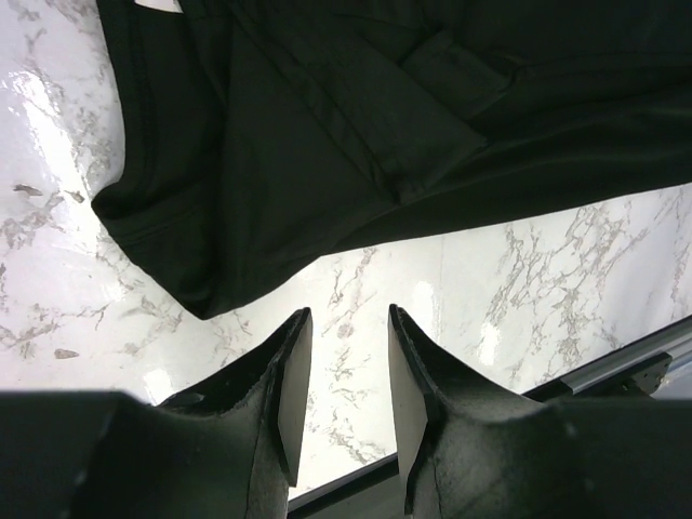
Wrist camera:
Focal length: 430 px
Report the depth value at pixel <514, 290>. Roughly 35.8 cm.
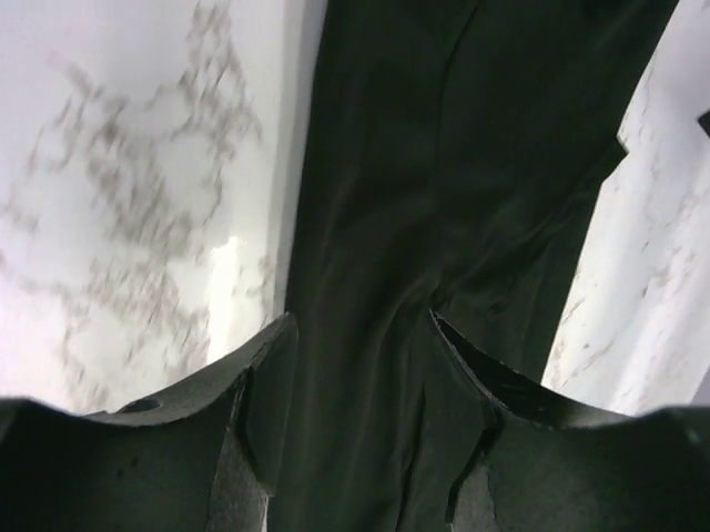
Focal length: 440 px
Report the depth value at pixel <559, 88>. Roughly 22.8 cm.
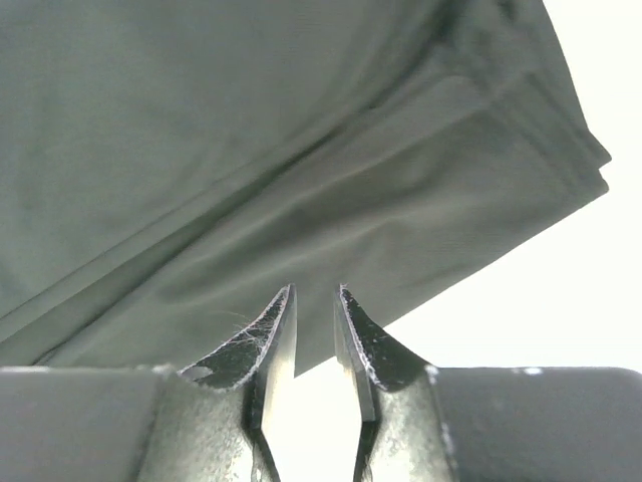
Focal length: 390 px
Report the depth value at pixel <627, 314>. Roughly 21.2 cm.
